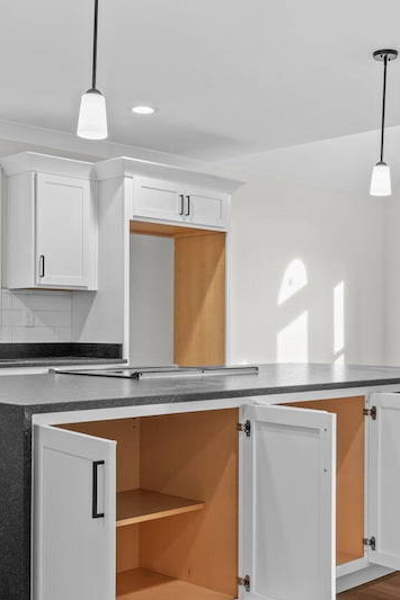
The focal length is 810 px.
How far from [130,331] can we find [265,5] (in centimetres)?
308

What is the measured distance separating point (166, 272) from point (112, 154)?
3.22 feet

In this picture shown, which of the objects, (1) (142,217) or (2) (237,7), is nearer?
(2) (237,7)

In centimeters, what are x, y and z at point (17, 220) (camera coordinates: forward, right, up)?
(519, -115, 50)

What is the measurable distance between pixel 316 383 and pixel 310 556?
672 millimetres

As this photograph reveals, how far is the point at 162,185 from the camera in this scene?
5502 millimetres

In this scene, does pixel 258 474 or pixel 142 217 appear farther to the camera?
pixel 142 217

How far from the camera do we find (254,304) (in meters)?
7.10

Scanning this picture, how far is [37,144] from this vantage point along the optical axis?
5.50 m

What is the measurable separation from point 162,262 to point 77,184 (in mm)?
1151

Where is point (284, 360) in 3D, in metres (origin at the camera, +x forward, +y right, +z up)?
(7.37, 0.78, -0.56)

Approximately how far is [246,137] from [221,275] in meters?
1.00

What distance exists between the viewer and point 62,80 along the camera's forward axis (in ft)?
14.2

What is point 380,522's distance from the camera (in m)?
3.16

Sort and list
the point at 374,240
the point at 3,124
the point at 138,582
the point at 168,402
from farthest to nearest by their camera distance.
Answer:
the point at 374,240, the point at 3,124, the point at 138,582, the point at 168,402

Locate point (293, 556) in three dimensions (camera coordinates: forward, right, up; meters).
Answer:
(2.49, 0.29, -0.81)

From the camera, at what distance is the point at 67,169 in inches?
207

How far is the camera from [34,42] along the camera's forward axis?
3779 millimetres

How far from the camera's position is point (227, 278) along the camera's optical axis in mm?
5931

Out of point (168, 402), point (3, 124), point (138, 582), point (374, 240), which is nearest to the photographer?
point (168, 402)

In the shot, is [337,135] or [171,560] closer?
[171,560]

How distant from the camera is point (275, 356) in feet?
23.9

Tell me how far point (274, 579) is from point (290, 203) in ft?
17.4
